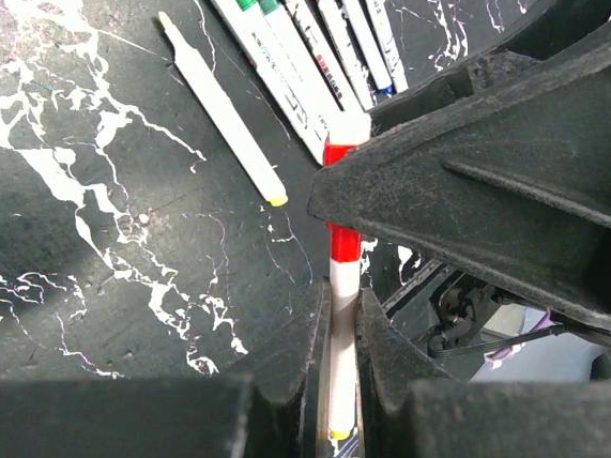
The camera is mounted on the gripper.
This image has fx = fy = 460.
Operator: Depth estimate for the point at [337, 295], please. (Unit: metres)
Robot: 0.14
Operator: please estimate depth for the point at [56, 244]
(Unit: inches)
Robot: 8
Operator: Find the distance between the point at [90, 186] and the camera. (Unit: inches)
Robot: 9
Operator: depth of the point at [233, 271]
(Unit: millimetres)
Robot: 266
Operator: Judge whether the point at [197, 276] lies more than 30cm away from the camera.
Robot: No.
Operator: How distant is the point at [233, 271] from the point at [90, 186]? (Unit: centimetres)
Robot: 9
